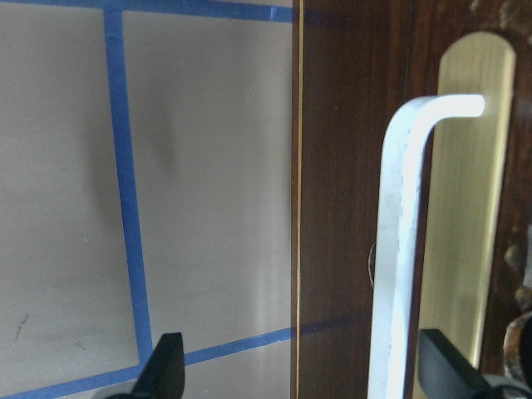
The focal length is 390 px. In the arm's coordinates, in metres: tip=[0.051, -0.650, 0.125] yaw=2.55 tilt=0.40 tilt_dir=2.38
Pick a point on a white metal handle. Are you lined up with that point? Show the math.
White metal handle: at (412, 122)
Where the gripper would land: (217, 252)
Error right in the image ≈ 0.025 m
Error up in the image ≈ 0.087 m
Image right, in the arm's axes = (cos(yaw), sin(yaw)) = (cos(2.55), sin(2.55)) = (-0.830, 0.558)
Image up, in the arm's axes = (-sin(yaw), cos(yaw)) = (-0.558, -0.830)
Move = error right · image right + error up · image up = 0.025 · (-0.830, 0.558) + 0.087 · (-0.558, -0.830) = (-0.069, -0.058) m
New position = tip + move = (0.051, -0.650) + (-0.069, -0.058) = (-0.018, -0.708) m
Distance to move = √((-0.069)² + (-0.058)²) = 0.090 m
Lined up (within 0.02 m)? 0.090 ≥ 0.02, so no
